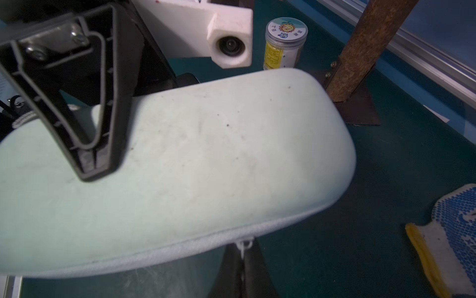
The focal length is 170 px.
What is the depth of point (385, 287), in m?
0.213
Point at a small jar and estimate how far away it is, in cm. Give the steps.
Location: (283, 44)
Endpoints: (265, 43), (303, 44)
Size in the image = √((303 - 265)² + (44 - 43)²) = 38 px
Real size ≈ 7.7 cm
Distance from the camera = focal length · real size / size in the image = 170 · 7.7 / 38 = 34.4 cm
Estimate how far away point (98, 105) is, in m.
0.083
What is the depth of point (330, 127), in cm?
8.0
